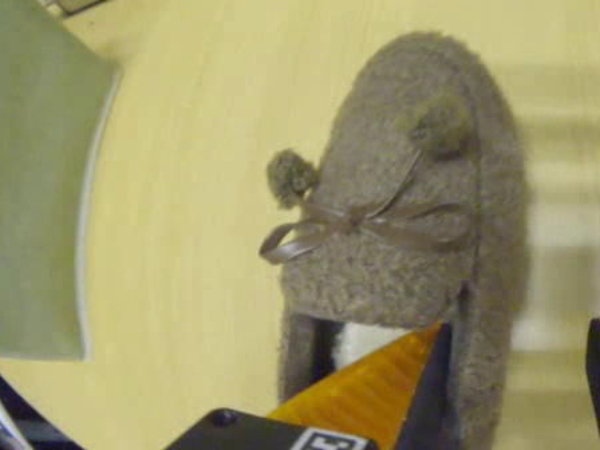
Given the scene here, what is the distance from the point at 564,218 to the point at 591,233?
0.016m

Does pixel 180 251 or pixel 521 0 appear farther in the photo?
pixel 180 251

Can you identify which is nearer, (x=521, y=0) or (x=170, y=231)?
(x=521, y=0)

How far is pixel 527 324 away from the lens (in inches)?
6.96

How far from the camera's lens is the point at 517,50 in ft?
0.631

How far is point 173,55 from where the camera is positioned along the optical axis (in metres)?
0.313

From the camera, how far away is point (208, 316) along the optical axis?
256 mm

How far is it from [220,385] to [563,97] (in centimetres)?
27.6

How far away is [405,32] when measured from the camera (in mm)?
221

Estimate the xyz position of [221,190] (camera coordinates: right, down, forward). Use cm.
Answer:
(-4.9, -2.1, 26.2)

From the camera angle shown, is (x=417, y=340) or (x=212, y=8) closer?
(x=417, y=340)

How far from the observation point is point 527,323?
0.580ft

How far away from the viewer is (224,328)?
0.251 m

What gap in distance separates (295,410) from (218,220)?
0.169 m

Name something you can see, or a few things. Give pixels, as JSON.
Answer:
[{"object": "brown fuzzy shoe", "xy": [402, 190]}]

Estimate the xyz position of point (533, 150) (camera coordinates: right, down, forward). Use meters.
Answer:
(0.111, -0.041, 0.182)

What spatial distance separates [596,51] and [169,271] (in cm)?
30.0

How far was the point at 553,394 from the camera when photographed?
0.171m
